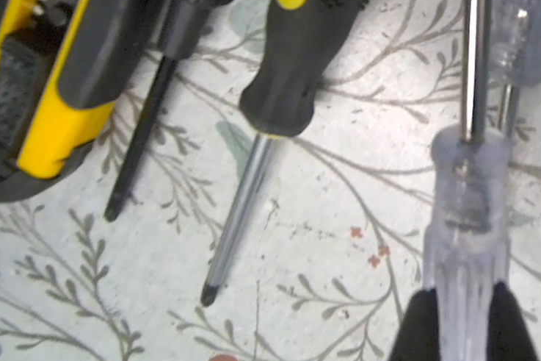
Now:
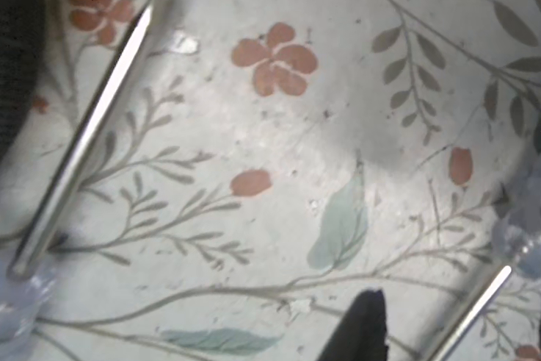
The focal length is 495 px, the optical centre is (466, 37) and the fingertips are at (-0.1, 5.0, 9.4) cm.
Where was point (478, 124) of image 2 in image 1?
out of view
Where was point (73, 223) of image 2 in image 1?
[391, 78]
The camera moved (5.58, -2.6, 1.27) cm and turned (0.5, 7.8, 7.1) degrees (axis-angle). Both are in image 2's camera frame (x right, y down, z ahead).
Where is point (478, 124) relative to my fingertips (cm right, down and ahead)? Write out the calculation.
Match in image 1: out of view, so can't triangulate
Depth ≈ 11.6 cm
Right of the camera = (x − centre x) × depth / focal length = (478 − 466) × 11.6 / 495 = 0.3 cm
Down from the camera = (y − centre y) × depth / focal length = (124 − 37) × 11.6 / 495 = 2.0 cm
Offset = (right, down, depth) − fingertips = (0.3, 2.0, 11.6) − (-0.1, 5.0, 9.4) = (0.4, -3.0, 2.2) cm
Between the fingers? no
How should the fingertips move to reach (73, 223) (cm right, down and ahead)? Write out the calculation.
Match in image 1: (391, 78)
Lens distortion: small
With the camera's turn undone = (391, 78) rotated by (-0.5, -7.8, -7.1) degrees = (326, 97)
Disparity in x = 326 − 73 = 253 px
Pixels from centre = 326 − 466 = -140 px
Depth = (focal length × move right − pixels from centre × move ahead) / disparity = (495 × 5.58 − (-140) × 1.27) / 253 = (2762.1 − (-177.8)) / 253 = 2939.9 / 253 = 11.6 cm
Right of the camera ≈ -9.2 cm
Down from the camera ≈ 4.1 cm
Offset = (right, down, depth) − fingertips = (-9.2, 4.1, 11.6) − (-0.1, 5.0, 9.4) = (-9.1, -0.9, 2.2) cm
Between the fingers? no
